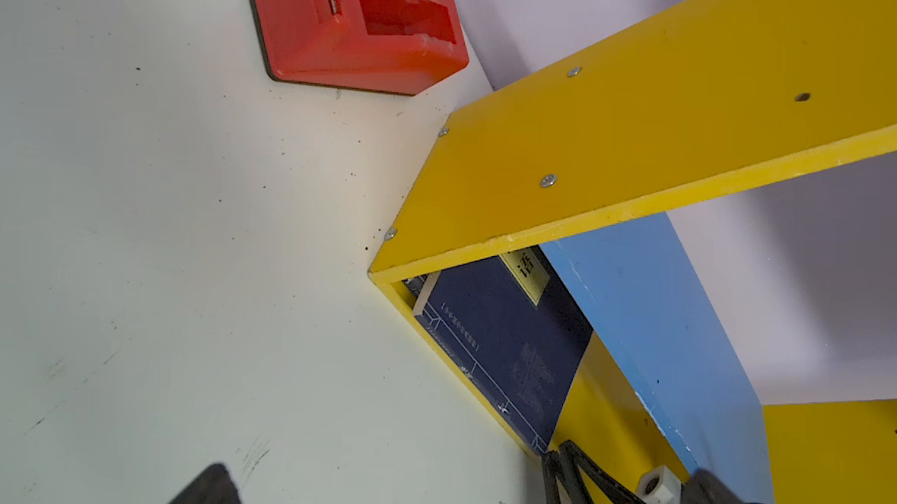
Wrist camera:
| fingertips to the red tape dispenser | 11.0 inches |
